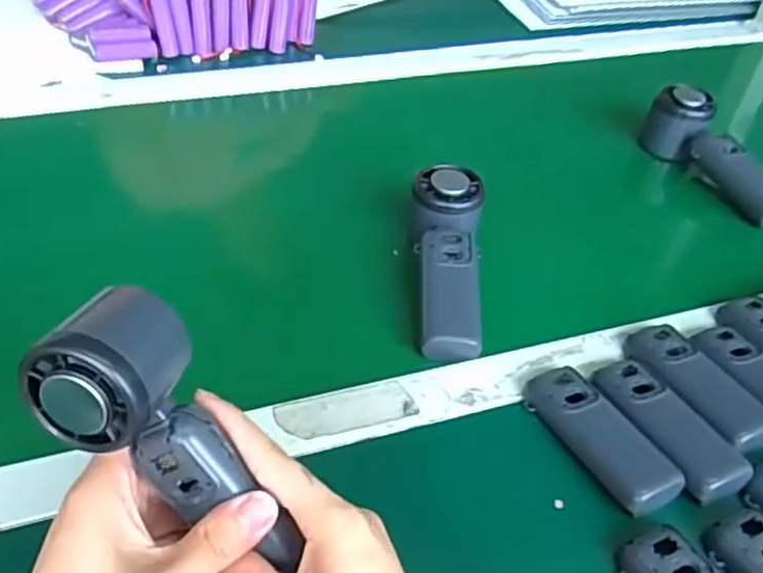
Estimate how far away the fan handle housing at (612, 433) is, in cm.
43.7
